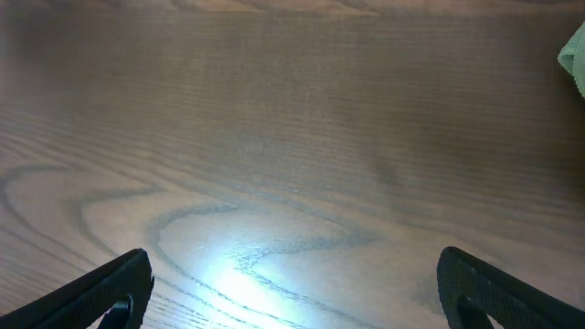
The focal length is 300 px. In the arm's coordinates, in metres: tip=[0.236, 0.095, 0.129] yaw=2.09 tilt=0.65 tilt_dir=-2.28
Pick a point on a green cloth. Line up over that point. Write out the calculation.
Green cloth: pixel (569, 62)
Where the gripper would land: (335, 239)
Error right in the image ~ 0.165 m
Error up in the image ~ 0.123 m
Image right, in the arm's axes = (cos(yaw), sin(yaw)) = (cos(2.09), sin(2.09)) = (-0.496, 0.868)
Image up, in the arm's axes = (-sin(yaw), cos(yaw)) = (-0.868, -0.496)
Move = error right * image right + error up * image up = 0.165 * (-0.496, 0.868) + 0.123 * (-0.868, -0.496) = (-0.189, 0.082) m
Goal = tip + move = (0.236, 0.095) + (-0.189, 0.082) = (0.047, 0.177) m
Length of the move = sqrt((-0.189)**2 + 0.082**2) = 0.206 m
Lined up already (within 0.02 m)? 0.206 >= 0.02, so no
